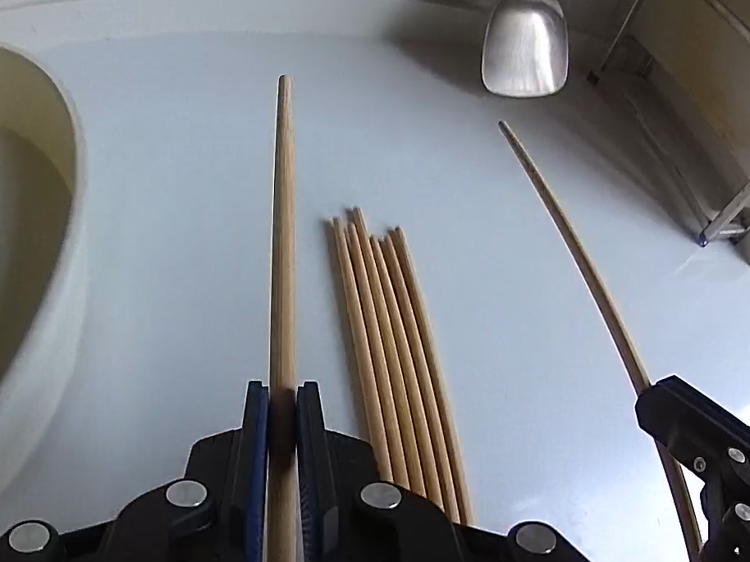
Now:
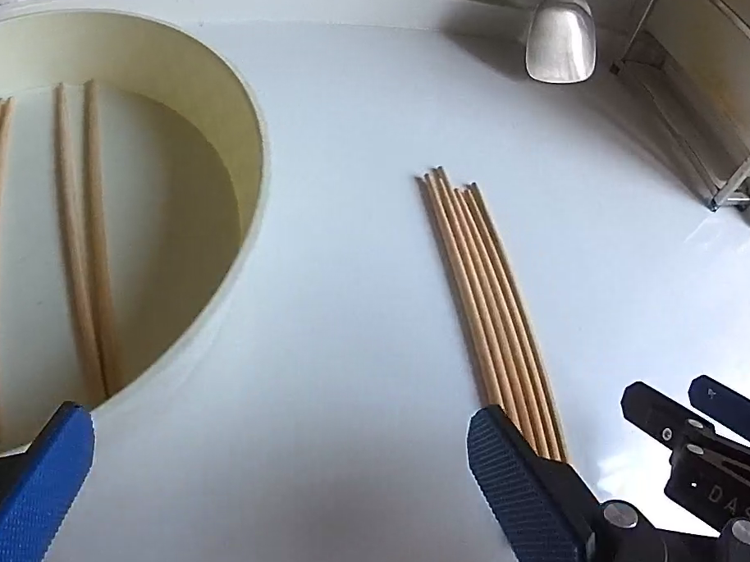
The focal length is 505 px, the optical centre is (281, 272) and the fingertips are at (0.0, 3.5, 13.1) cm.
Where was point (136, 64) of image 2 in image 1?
[1, 98]
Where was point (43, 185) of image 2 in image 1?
out of view
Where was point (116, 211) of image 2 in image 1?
out of view
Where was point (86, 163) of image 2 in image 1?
out of view
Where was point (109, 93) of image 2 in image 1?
out of view
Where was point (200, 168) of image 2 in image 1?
[48, 213]
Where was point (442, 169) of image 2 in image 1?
[359, 211]
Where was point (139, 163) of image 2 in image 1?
out of view
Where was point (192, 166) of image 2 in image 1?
[40, 210]
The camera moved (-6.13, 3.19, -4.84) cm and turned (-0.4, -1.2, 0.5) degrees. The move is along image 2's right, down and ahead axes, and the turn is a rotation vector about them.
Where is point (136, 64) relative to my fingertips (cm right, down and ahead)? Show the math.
In image 1: (1, 98)
Lens distortion: too large to triangulate
Depth ≈ 29.5 cm
Right of the camera ≈ -9.3 cm
Down from the camera ≈ -13.3 cm
From the fingertips = (right, down, depth) − fingertips = (-9.3, -13.3, 29.5) − (0.0, 3.5, 13.1) = (-9.3, -16.8, 16.4) cm
Is that point where the fingertips would close? no
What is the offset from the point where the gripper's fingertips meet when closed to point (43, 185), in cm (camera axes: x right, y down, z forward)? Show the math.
In image 1: out of view, so can't triangulate
Depth ≈ 26.5 cm
Right of the camera ≈ -13.7 cm
Down from the camera ≈ -5.0 cm
From the fingertips = (right, down, depth) − fingertips = (-13.7, -5.0, 26.5) − (0.0, 3.5, 13.1) = (-13.7, -8.5, 13.4) cm
Is that point where the fingertips would close? no
